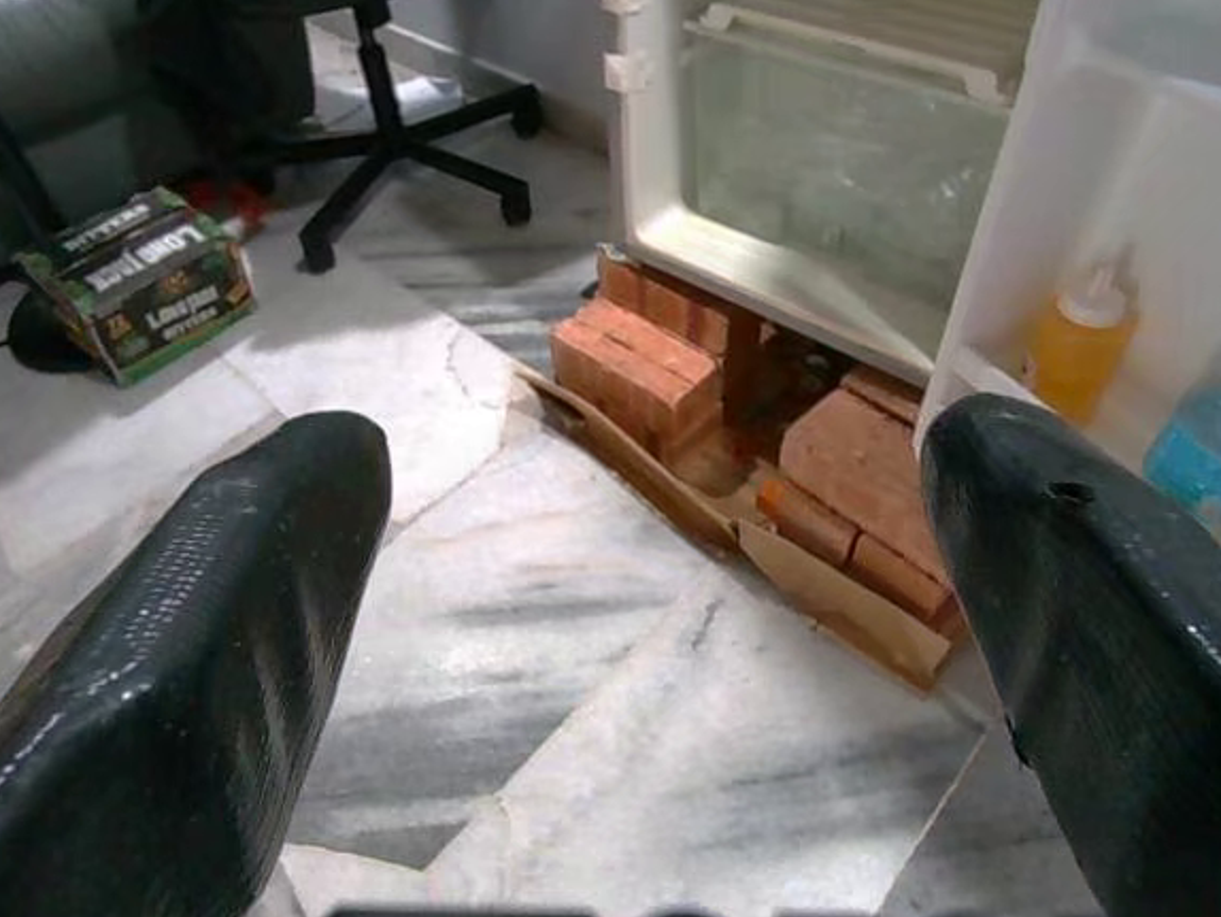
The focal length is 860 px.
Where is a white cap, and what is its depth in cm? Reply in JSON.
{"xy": [1092, 305], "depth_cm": 51.7}
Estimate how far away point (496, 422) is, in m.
1.08
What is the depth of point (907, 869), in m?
0.70
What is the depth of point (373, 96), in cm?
139.1
